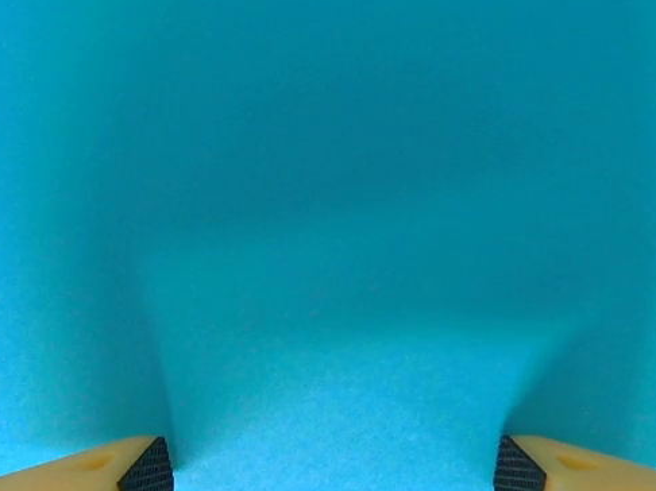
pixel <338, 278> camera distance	8 cm
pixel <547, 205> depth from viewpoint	8 cm
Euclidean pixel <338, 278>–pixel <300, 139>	2 cm
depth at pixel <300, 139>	8 cm
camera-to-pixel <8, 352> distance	9 cm
